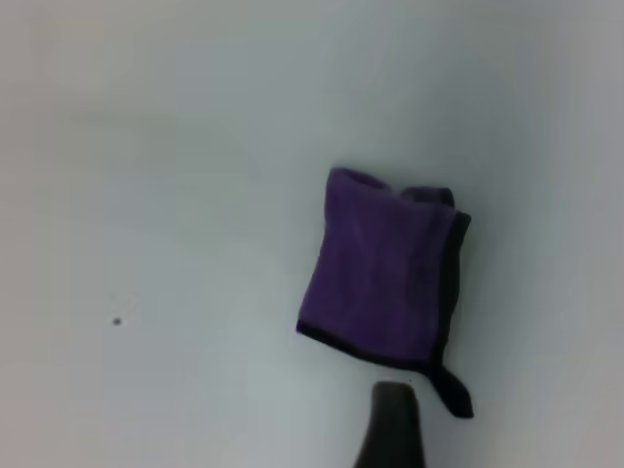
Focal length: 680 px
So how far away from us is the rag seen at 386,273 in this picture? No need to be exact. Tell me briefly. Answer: 44 cm from the camera.
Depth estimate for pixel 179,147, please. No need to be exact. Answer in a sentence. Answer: The camera is 45 cm from pixel 179,147.
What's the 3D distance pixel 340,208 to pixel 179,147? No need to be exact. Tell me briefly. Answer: approx 11 cm
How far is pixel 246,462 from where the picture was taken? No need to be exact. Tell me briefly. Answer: Somewhere near 46 cm.
